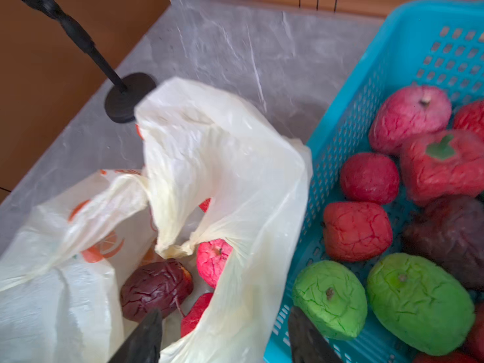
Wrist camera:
the dark wrinkled fruit at (157, 287) distance from viewpoint: 23 centimetres
end effector lateral offset to the dark wrinkled fruit at (157, 287): 7 centimetres to the left
